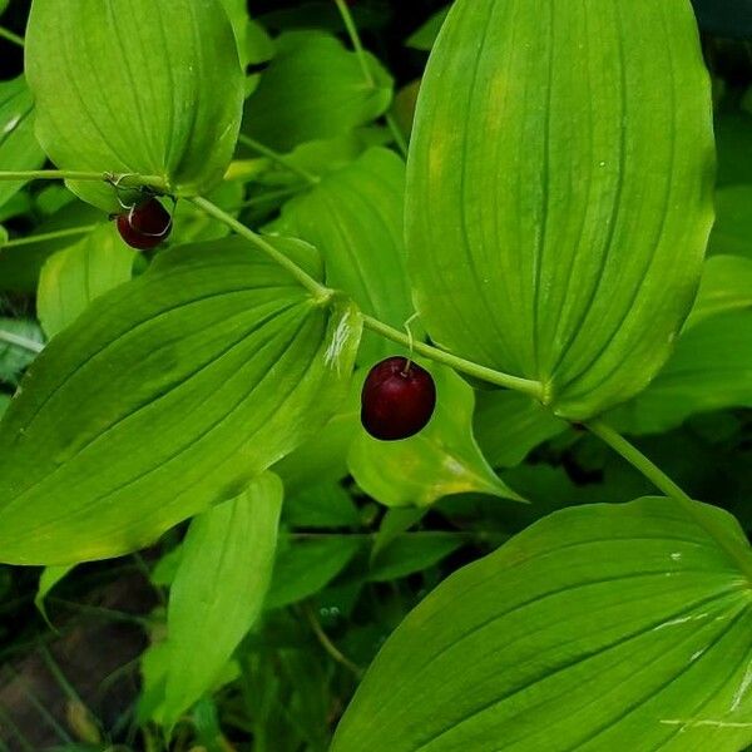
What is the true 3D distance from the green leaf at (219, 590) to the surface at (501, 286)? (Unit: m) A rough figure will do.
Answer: I'd say 0.09 m.
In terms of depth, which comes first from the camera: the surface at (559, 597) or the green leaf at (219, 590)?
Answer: That's the surface at (559, 597).
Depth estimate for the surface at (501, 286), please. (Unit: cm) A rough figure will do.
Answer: Its depth is about 21 cm.
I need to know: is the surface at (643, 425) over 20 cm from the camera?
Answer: Yes.
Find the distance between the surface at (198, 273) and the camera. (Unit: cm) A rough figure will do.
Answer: The surface at (198, 273) sits about 21 cm away.
